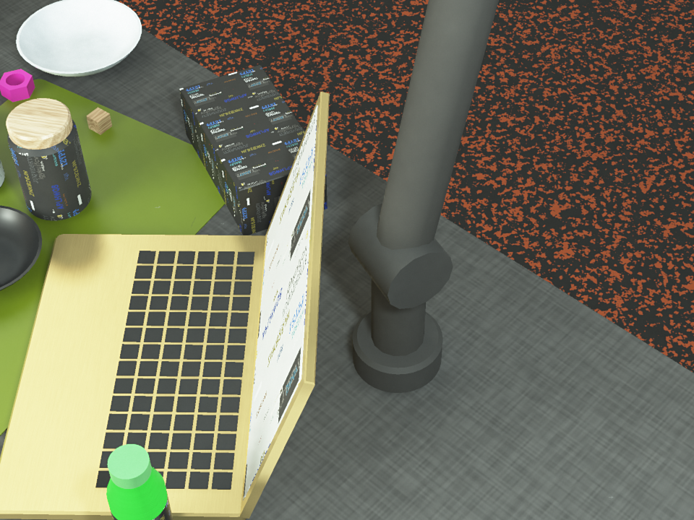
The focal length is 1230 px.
So how far is the bottle located at (136, 487) from the block located at (99, 120)? Tell me briefly.
roughly 530 mm
So how far is the nut located at (16, 85) from the bowl located at (79, 37)? Tell me briefly.
roughly 114 mm
So how far is the point at (513, 291) from the point at (554, 353)? Tell me briefly.
roughly 80 mm
So how far is the point at (74, 50) from the point at (157, 514)? Tell me briefly.
roughly 672 mm
So how far is the point at (150, 442) from the point at (674, 164)? Tell me briefly.
roughly 1728 mm
